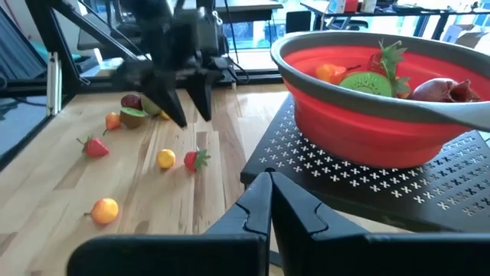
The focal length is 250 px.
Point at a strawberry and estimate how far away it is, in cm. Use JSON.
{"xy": [94, 149], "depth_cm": 42.9}
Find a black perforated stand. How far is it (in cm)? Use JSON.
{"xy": [429, 198], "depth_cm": 19.1}
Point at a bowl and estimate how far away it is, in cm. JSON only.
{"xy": [381, 131], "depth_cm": 16.9}
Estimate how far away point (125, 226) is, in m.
0.32
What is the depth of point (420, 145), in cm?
17.9
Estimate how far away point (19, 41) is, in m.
2.57
